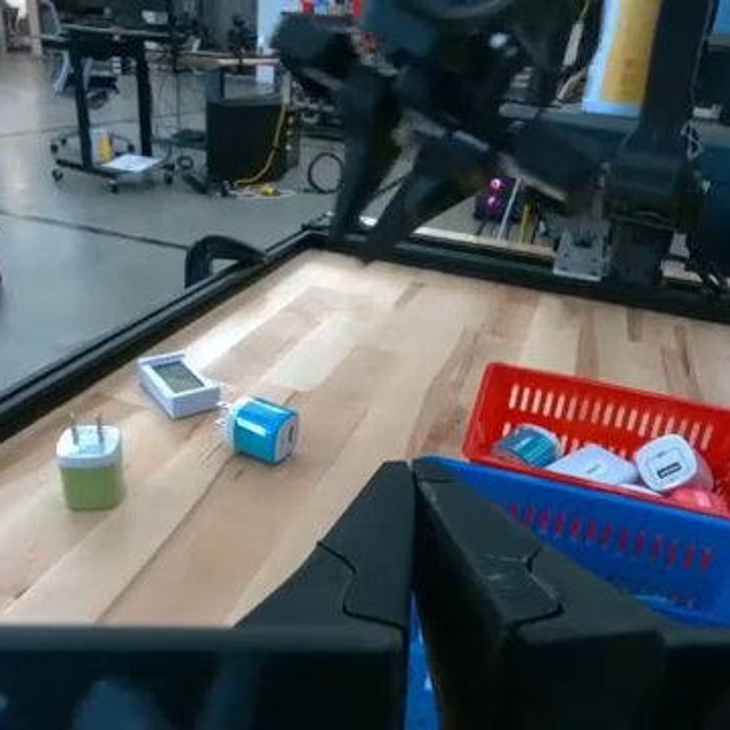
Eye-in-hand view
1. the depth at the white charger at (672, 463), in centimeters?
Around 35.0 centimeters
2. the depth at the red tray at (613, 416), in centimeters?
Around 39.0 centimeters
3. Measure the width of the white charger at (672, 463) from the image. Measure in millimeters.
Around 34 millimeters
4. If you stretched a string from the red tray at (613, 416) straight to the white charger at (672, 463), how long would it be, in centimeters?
Around 4.8 centimeters
